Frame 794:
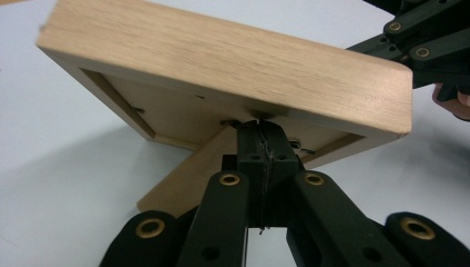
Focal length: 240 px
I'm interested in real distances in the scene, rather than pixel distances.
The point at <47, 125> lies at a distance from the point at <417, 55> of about 0.24 m.
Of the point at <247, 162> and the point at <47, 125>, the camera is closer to the point at <247, 162>.
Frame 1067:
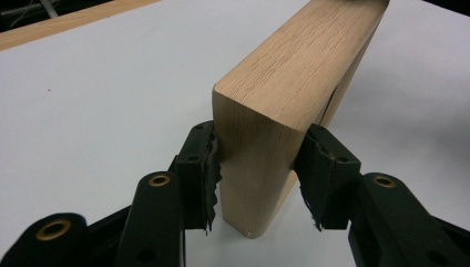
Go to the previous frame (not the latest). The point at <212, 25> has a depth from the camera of 0.09 m.
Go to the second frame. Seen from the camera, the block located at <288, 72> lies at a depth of 0.08 m.
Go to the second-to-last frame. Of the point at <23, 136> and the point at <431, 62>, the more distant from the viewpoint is the point at <23, 136>.
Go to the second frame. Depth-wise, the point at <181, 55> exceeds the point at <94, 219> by 0.12 m.
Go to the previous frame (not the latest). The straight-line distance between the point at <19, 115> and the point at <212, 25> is 0.19 m.
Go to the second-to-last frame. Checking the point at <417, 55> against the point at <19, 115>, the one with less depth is the point at <417, 55>.
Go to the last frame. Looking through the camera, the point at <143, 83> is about 0.26 m away.
